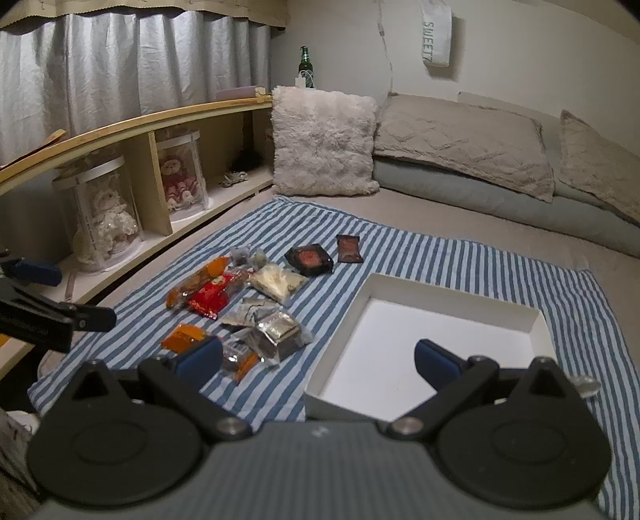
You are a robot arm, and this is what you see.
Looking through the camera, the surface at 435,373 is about 11.0 cm away.
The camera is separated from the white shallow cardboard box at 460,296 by 45.0 cm.
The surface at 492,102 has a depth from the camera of 97.8 cm.
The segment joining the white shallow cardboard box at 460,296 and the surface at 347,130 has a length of 66.1 cm.
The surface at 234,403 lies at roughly 33.3 cm from the camera.
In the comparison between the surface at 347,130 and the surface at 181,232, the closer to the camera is the surface at 181,232.
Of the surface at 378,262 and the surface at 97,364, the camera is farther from the surface at 378,262.
